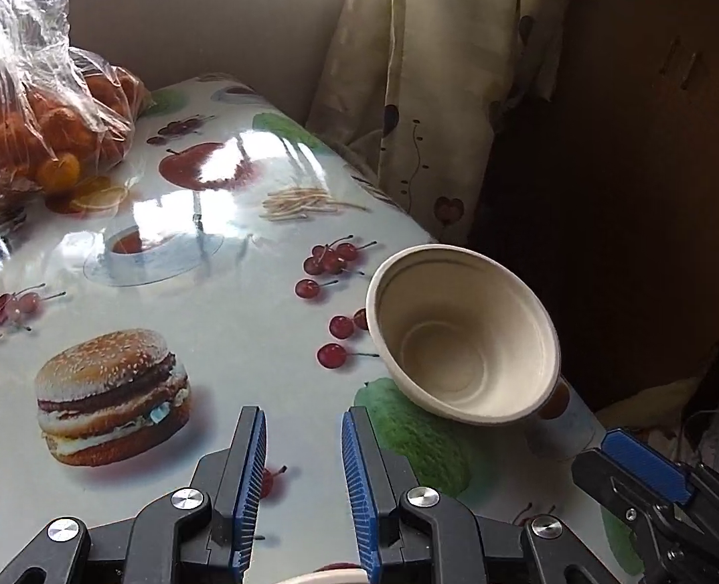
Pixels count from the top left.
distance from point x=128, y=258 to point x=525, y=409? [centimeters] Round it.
28
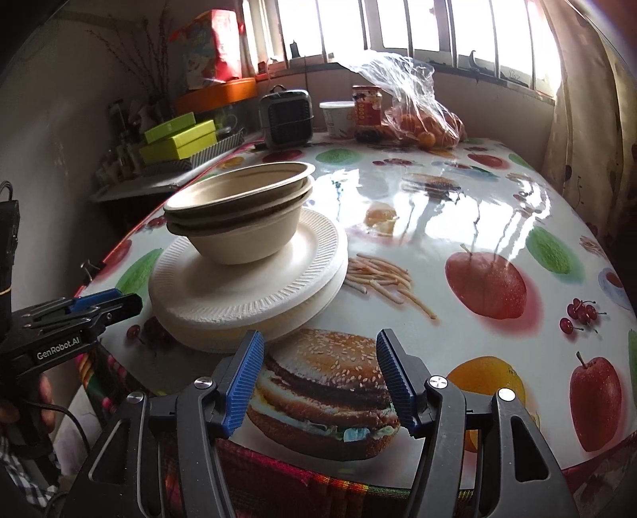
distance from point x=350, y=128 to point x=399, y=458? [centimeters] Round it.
60
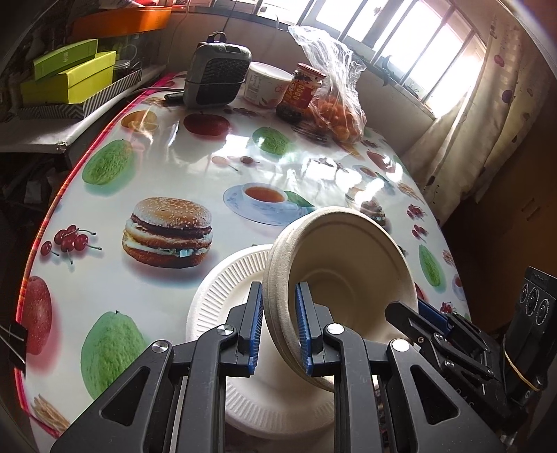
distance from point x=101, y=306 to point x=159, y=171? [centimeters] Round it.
17
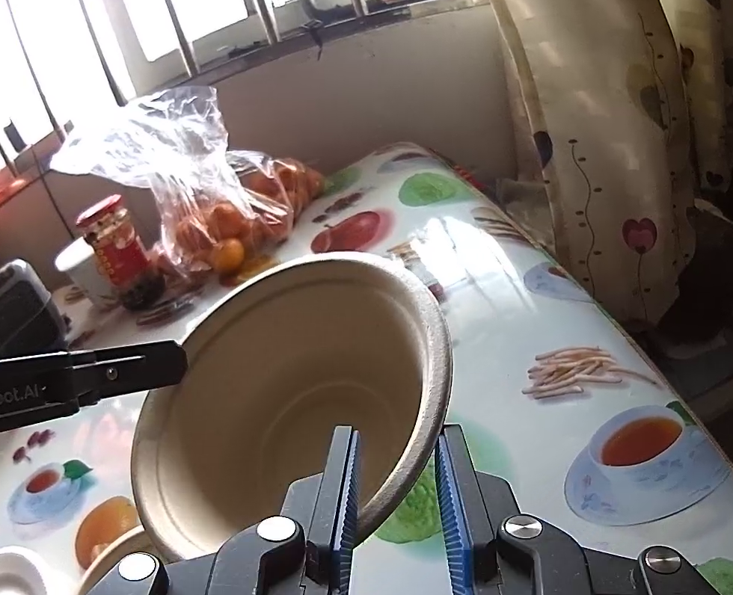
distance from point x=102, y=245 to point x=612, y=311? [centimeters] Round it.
60
